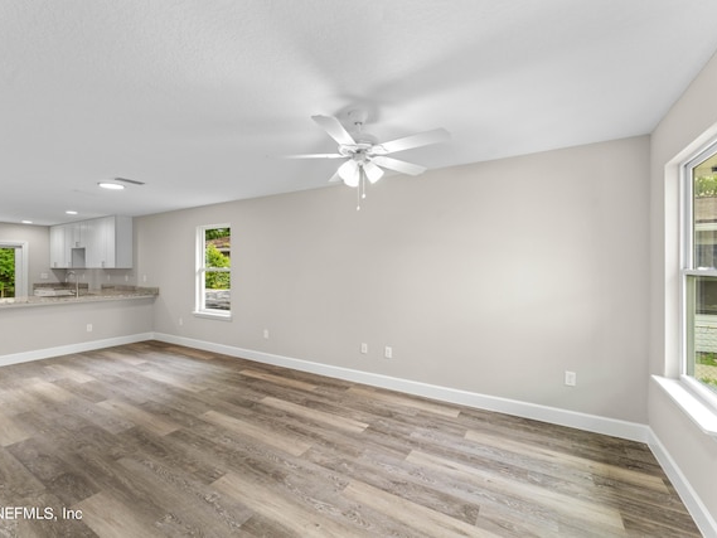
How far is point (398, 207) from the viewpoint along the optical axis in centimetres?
362

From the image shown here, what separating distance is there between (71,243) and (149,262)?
220cm

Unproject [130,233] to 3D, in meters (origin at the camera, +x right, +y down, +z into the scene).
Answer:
(-4.28, -0.66, 6.14)

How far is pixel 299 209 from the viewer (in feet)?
14.2

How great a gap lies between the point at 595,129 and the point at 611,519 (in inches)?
97.1

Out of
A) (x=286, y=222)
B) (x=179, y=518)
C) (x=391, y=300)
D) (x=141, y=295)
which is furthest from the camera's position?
(x=141, y=295)

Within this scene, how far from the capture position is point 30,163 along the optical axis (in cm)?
299

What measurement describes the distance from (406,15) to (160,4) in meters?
0.93

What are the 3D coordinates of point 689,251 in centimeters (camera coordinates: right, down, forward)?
(214, -11, 226)

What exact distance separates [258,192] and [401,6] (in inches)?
135

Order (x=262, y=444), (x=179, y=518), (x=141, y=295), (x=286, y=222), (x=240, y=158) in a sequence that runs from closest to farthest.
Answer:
(x=179, y=518)
(x=262, y=444)
(x=240, y=158)
(x=286, y=222)
(x=141, y=295)

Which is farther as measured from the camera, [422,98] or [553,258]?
[553,258]

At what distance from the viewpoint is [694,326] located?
221 centimetres

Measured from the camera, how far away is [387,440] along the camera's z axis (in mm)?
2655

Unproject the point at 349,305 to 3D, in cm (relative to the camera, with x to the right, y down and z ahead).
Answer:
(-11, 43, 394)

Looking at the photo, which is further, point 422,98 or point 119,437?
point 119,437

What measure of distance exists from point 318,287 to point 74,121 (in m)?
2.71

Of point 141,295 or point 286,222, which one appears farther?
point 141,295

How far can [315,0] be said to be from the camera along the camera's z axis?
48.5 inches

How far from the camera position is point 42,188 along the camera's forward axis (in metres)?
3.91

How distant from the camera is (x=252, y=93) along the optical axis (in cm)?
188

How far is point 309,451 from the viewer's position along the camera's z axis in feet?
8.07

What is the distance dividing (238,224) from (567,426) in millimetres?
4497
